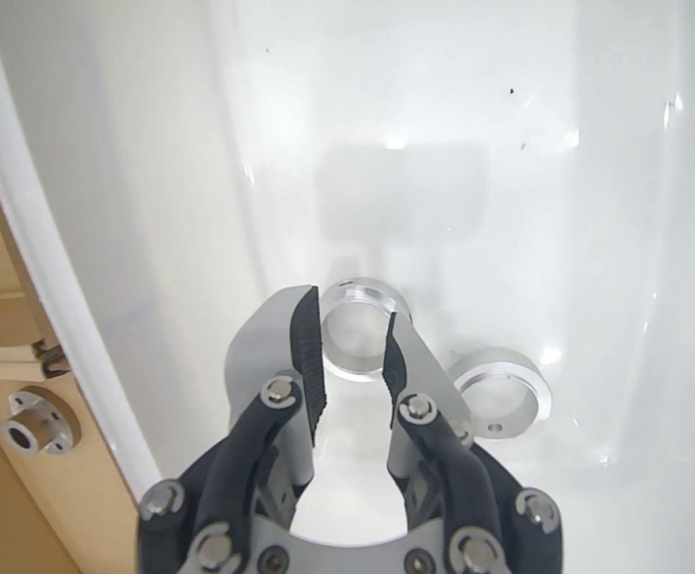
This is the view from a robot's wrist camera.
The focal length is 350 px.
The spot at pixel x=471, y=271 — depth in m? Leave out the unit. Answer: 0.156
Which object has the greater depth, the spot at pixel x=127, y=416 or the spot at pixel x=543, y=524? Answer: spot at pixel x=127, y=416
Distance of the spot at pixel x=275, y=90 from the lens in m? Leave out the unit. Answer: 0.147
For this image, determine the depth of the spot at pixel x=516, y=406. Report lengths in m. Leave out the unit. Answer: 0.166
Along the viewing direction, how far away is the spot at pixel x=124, y=466 in m? Leave out the unit. Answer: 0.087
depth from camera for the spot at pixel x=371, y=405
Report lengths in m. Leave out the unit. Answer: 0.184
dist the spot at pixel x=127, y=416 to the spot at pixel x=371, y=405 in m? Leave out the unit. Answer: 0.123
